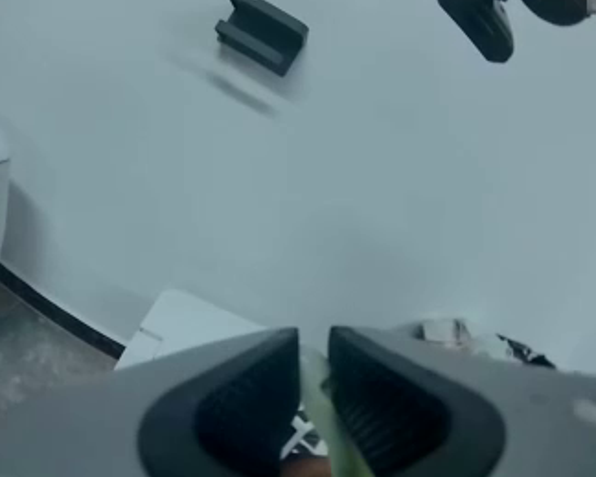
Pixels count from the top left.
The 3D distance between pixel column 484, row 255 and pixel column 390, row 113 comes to 50.8 centimetres.
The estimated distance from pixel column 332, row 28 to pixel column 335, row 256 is 55.3 centimetres.
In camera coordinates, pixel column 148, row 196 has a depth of 65.0 centimetres.
